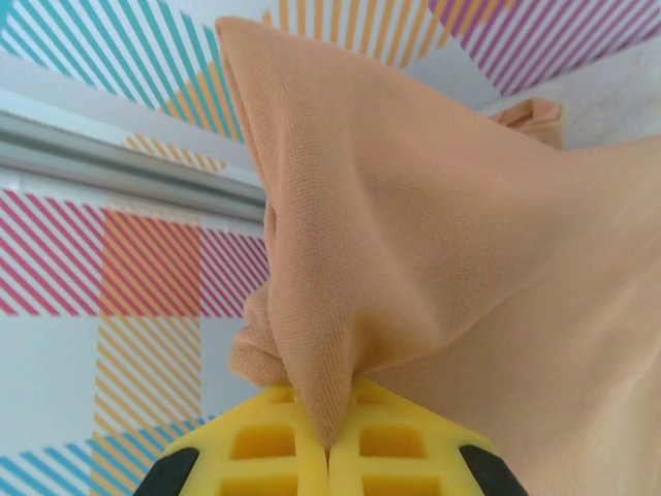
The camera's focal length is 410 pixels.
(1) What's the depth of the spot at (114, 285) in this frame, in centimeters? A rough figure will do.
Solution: 32
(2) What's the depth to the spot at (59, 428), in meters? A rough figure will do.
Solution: 0.27
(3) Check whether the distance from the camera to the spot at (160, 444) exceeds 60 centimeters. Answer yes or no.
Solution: No
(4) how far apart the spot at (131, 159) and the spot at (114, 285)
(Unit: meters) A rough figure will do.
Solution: 0.10
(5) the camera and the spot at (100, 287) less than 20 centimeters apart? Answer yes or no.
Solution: No
